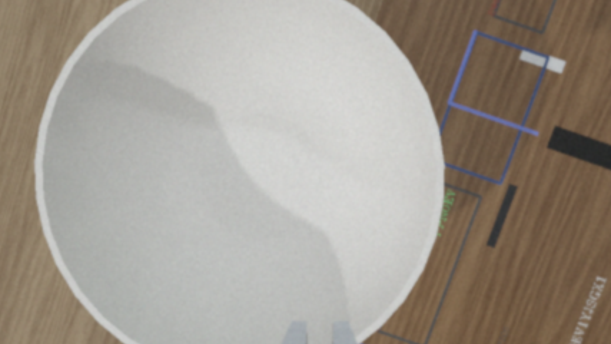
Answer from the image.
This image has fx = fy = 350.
| sensor-to-spot at (116, 265) distance (inches) | 6.6 |
| point-to-point distance the bowl @ (238, 172)–the spot at (495, 212) (inches) | 5.6 |
| the bowl @ (238, 172) distance to camera (inches) | 7.6 |
| sensor-to-spot at (348, 113) distance (inches) | 7.0 |
| dist the spot at (348, 113) to the spot at (508, 318) (inches) | 5.7 |
| distance from camera to the spot at (211, 214) (inches) | 7.6 |
| sensor-to-spot at (495, 212) distance (inches) | 7.2 |
